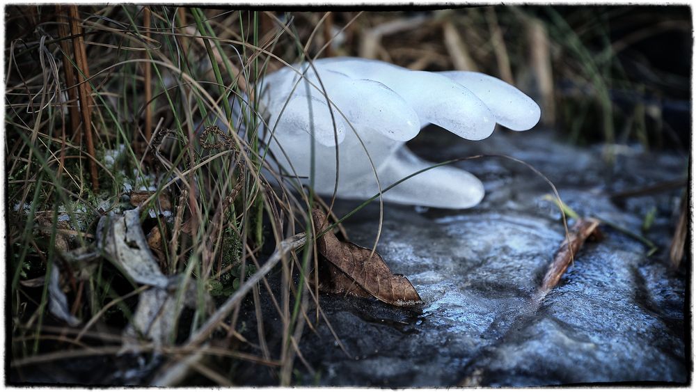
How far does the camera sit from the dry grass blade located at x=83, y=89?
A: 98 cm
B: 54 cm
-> B
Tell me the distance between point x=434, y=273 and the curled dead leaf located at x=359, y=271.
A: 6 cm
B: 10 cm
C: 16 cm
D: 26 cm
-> A
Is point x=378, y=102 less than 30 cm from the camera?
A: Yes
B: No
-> B
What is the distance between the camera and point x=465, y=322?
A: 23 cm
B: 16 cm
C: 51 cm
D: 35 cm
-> C
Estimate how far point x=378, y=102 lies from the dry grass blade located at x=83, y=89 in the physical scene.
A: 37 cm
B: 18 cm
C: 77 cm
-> B
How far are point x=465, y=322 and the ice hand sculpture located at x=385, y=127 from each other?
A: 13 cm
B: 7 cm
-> A
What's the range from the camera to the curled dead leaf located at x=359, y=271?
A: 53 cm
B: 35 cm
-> A
